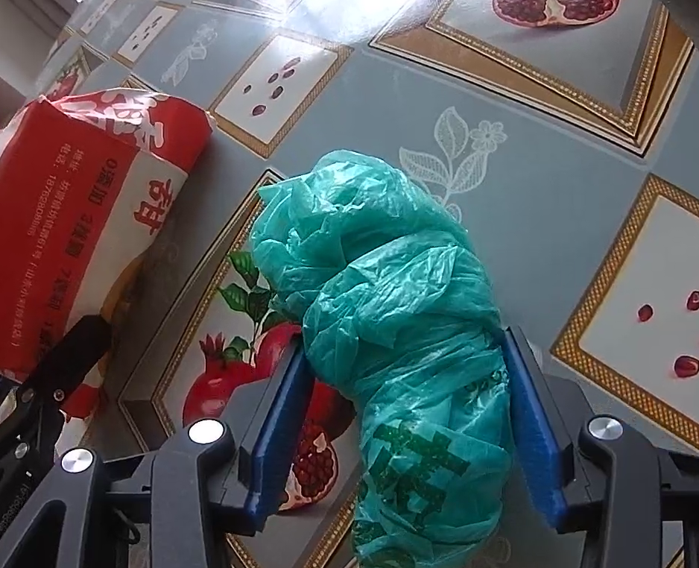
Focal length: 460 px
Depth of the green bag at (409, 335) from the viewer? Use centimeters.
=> Around 10.1 cm.
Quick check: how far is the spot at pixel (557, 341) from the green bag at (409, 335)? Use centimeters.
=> Around 5.2 cm.
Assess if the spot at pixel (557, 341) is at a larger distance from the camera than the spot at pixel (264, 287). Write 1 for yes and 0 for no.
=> 0
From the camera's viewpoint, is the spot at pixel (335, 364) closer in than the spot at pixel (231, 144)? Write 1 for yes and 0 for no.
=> 1
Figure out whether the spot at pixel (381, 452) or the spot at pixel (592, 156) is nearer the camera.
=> The spot at pixel (381, 452).
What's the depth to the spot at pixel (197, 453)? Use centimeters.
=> Around 7.7 cm.
